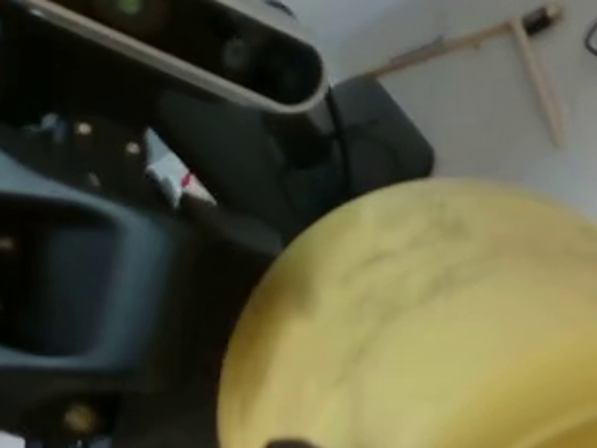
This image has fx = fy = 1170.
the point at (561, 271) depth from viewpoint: 13.6 cm
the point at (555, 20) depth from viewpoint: 87.5 cm
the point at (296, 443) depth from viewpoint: 11.6 cm
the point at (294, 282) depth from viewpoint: 17.5 cm
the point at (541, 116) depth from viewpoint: 80.8 cm
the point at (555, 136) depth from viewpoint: 78.1 cm
